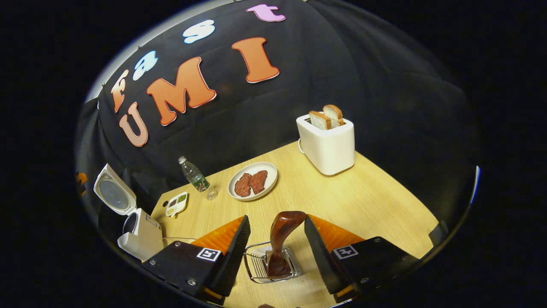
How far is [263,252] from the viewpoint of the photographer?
8.91 inches

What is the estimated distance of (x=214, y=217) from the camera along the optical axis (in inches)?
15.44

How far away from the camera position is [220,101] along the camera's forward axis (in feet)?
1.823

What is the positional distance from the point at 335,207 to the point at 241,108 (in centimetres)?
57.8

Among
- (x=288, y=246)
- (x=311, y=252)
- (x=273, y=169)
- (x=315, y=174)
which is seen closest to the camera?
(x=311, y=252)

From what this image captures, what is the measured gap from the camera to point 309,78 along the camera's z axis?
54.6 centimetres

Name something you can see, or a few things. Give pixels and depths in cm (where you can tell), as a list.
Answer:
- bottle (194,175): 43.6 cm
- plate (272,171): 50.3 cm
- toaster (328,145): 30.8 cm
- wooden spoon (281,242)
- tabletop (367,200): 25.6 cm
- open rice cooker (139,231)

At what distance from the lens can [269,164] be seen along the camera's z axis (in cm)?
52.2

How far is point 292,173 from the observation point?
1.539 ft

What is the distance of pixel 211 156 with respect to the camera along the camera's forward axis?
69.2 cm

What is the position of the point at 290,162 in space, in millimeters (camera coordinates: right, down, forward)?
(62, 24, 531)

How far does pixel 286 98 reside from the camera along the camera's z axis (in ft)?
1.936

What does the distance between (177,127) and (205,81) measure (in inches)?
12.15

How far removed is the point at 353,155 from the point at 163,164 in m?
0.967

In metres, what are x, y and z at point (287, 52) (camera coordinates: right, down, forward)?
(0.061, -0.552, 0.466)

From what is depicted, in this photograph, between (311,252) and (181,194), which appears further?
(181,194)

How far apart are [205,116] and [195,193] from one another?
0.428 meters

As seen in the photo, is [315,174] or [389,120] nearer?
[315,174]
